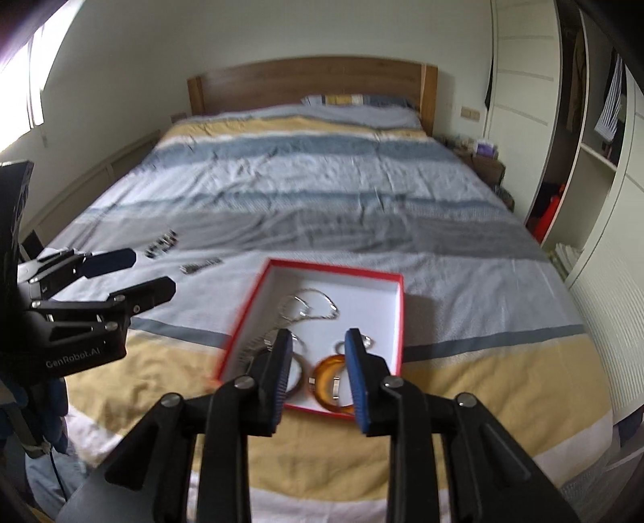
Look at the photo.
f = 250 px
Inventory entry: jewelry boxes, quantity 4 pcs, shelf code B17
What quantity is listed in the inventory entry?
The listed quantity is 4 pcs.

The spot at (x=178, y=185) or the nightstand at (x=487, y=161), farther from camera? Tell me briefly.
The nightstand at (x=487, y=161) is further.

What's the as-the-crow-flies distance from the nightstand at (x=487, y=161) to the spot at (x=176, y=99)? Tell me briefly.
My estimate is 2458 millimeters.

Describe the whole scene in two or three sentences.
A bedroom is seen from behind a black gripper, with a bed covered in grey, white, blue and yellow stripes. An open white box with a red edge holds bangles and bracelets, and a couple more pieces of jewelry lie on the covers nearby. An open wardrobe with hanging clothes is on the right, and a bright window is on the upper left.

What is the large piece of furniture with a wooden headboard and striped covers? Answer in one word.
Bed

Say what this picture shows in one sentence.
A black gripper is held over an open red-edged box of jewelry on a bed with striped covers.

